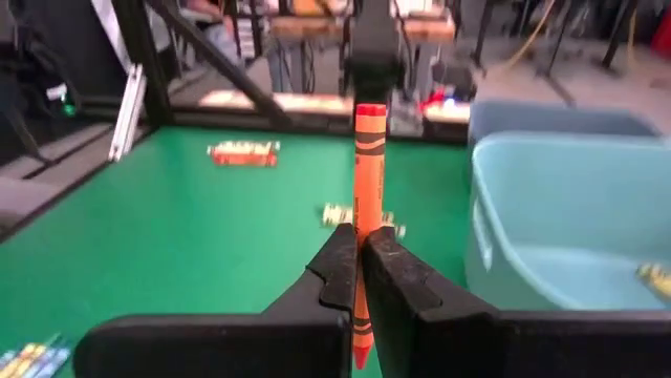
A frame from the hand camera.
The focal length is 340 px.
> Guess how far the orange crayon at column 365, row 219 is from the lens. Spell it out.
ten centimetres
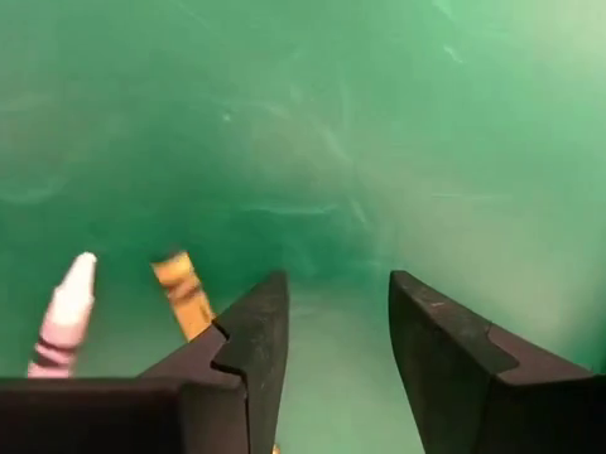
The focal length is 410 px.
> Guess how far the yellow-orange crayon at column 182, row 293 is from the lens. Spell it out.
ten centimetres
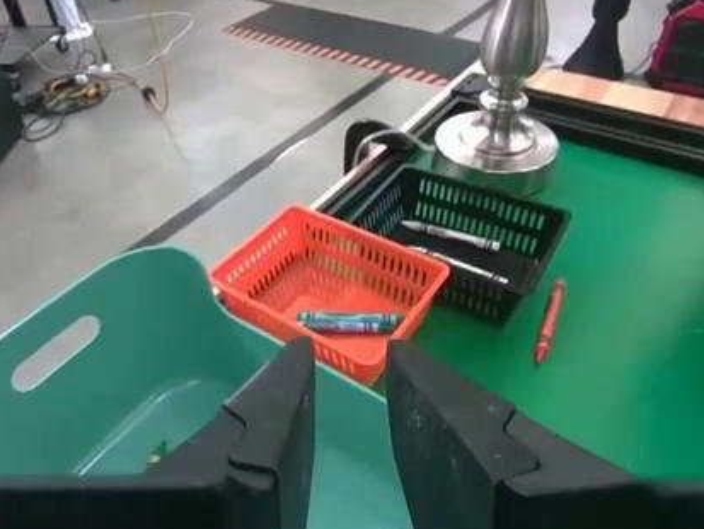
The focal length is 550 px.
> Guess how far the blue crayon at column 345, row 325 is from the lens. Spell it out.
forty-four centimetres
